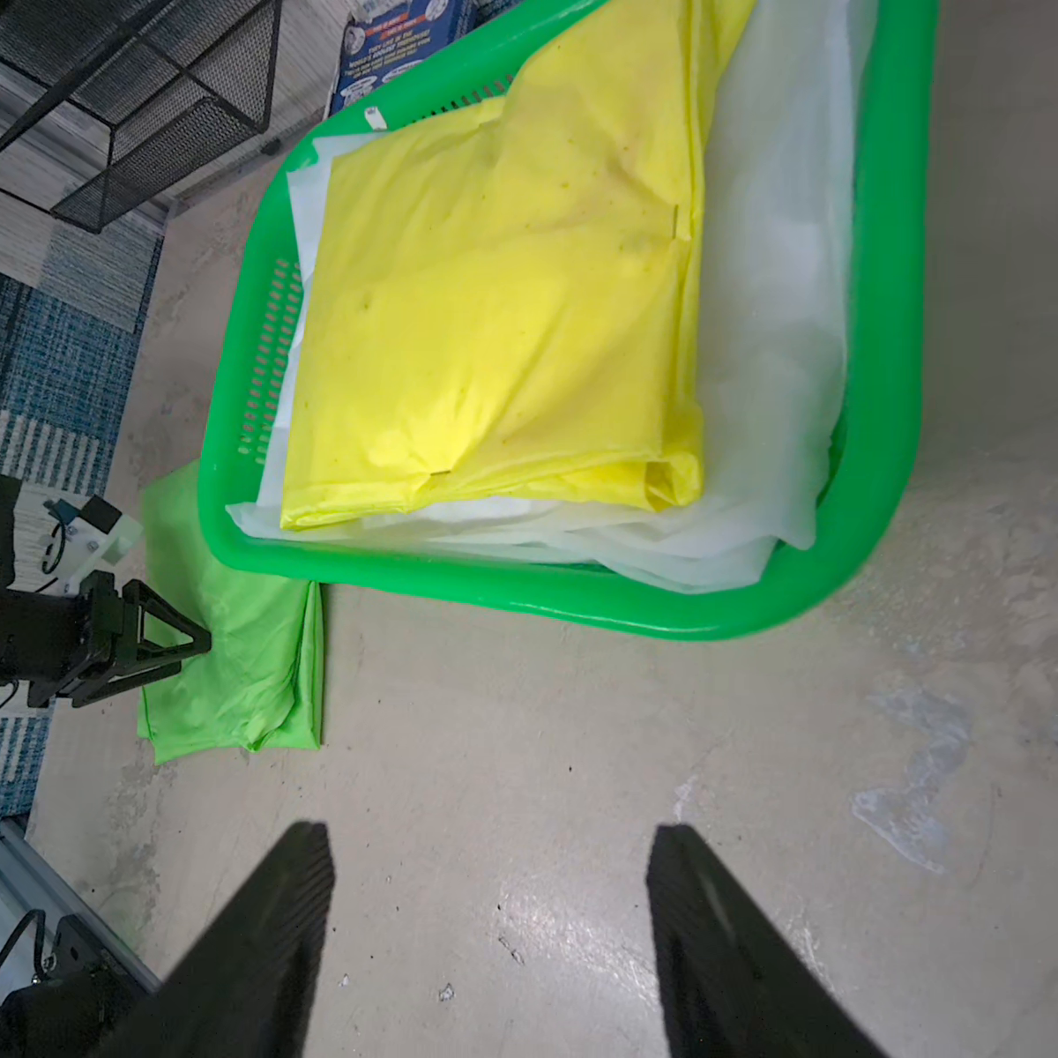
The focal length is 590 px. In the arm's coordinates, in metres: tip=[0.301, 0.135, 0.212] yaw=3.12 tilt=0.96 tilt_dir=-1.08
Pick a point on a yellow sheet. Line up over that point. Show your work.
Yellow sheet: pixel (501, 328)
Going straight down, the gripper lands at: (762, 791)
Gap right in the picture ~ -0.052 m
Gap up in the picture ~ 0.162 m
Picture right, in the arm's axes = (cos(yaw), sin(yaw)) = (cos(3.12), sin(3.12)) = (-1.000, 0.022)
Picture up, in the arm's axes = (-sin(yaw), cos(yaw)) = (-0.022, -1.000)
Move = gap right * picture right + gap up * picture up = -0.052 * (-1.000, 0.022) + 0.162 * (-0.022, -1.000) = (0.048, -0.163) m
Target = tip + move = (0.301, 0.135) + (0.048, -0.163) = (0.349, -0.028) m
Length of the move = sqrt(0.048**2 + (-0.163)**2) = 0.170 m
Lined up already (within 0.02 m)? 0.170 >= 0.02, so no
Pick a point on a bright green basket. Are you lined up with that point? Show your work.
Bright green basket: pixel (577, 592)
Going straight down, the gripper lands at: (762, 791)
Gap right in the picture ~ -0.032 m
Gap up in the picture ~ 0.064 m
Picture right, in the arm's axes = (cos(yaw), sin(yaw)) = (cos(3.12), sin(3.12)) = (-1.000, 0.022)
Picture up, in the arm's axes = (-sin(yaw), cos(yaw)) = (-0.022, -1.000)
Move = gap right * picture right + gap up * picture up = -0.032 * (-1.000, 0.022) + 0.064 * (-0.022, -1.000) = (0.031, -0.065) m
Target = tip + move = (0.301, 0.135) + (0.031, -0.065) = (0.332, 0.070) m
Length of the move = sqrt(0.031**2 + (-0.065)**2) = 0.072 m
Lined up (within 0.02 m)? 0.072 >= 0.02, so no
